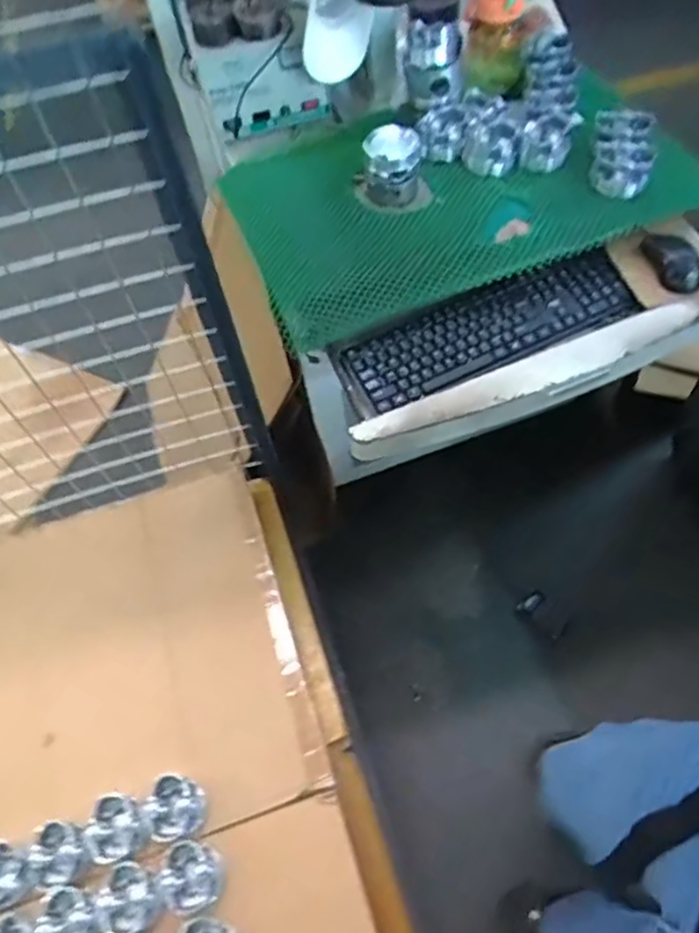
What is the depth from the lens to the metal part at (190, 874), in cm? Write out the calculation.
Edges: (189, 840), (189, 917)
Actual size across the line of sight ≈ 10.6 cm
Size in the image = 917 - 840 = 77 px
Focal length ≈ 660 px
Distance from the camera = focal length × actual size / size in the image = 660 × 10.6 / 77 = 90.9 cm
